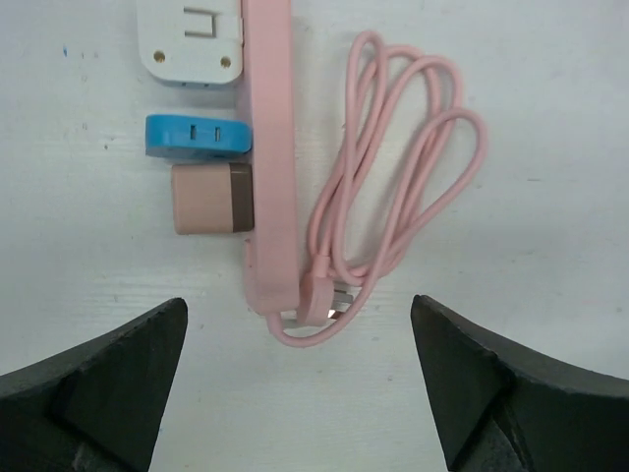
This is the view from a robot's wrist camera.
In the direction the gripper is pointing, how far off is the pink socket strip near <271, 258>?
6.4 cm.
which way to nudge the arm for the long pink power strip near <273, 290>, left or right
Left.
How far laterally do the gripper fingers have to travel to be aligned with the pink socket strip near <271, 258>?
Left by 2.1 cm.
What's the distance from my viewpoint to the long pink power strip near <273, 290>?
23.2 cm.
